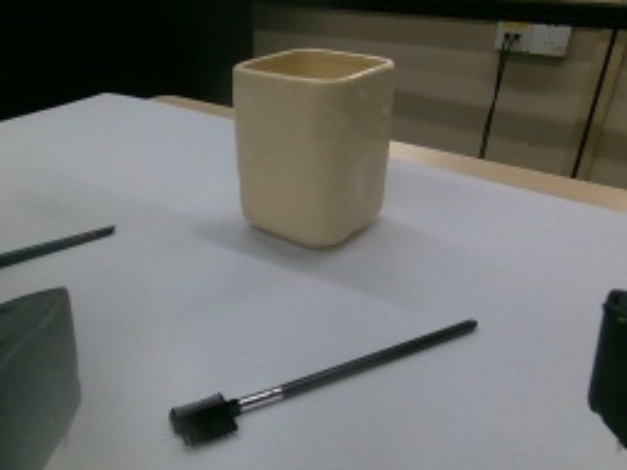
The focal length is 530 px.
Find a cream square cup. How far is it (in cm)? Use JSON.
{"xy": [314, 148], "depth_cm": 30.6}
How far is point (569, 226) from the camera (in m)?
0.37
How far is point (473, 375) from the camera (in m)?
0.25
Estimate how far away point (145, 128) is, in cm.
58.0
